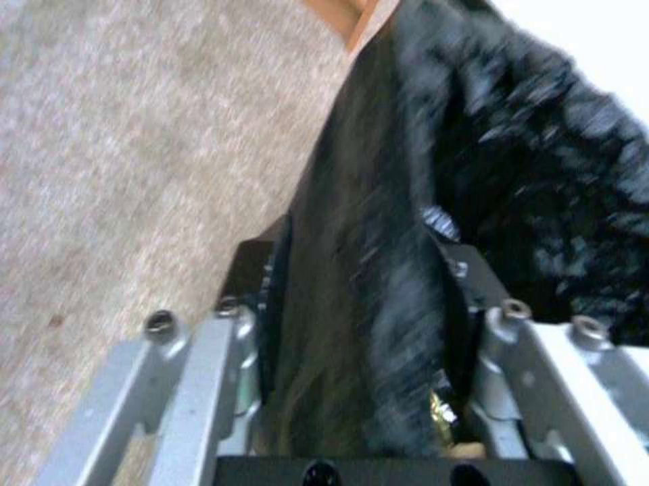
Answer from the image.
How much is the distance from point (x=259, y=125) to point (x=128, y=216), in centimeters? Just the number. Answer: 17.1
How much is the distance from point (x=70, y=396) to point (x=631, y=75), in centimeters? Just the number. Answer: 105.5
How much is the distance from point (x=126, y=239) to point (x=207, y=278), in centimeters? Just the number. Answer: 7.8
How far away from the viewer does point (x=631, y=75) sit, in centimeters? Just the number. Answer: 72.1
Estimate how far from the lens point (x=259, y=125) is. Measure in centimeters. Just the number. Answer: 41.3
Could you estimate how far point (x=616, y=231) is from the camera, in centimeters? Just the number. Answer: 20.7
I'd like the distance from the camera to point (x=128, y=216). Measure in centimeters. Just the number. Answer: 31.7
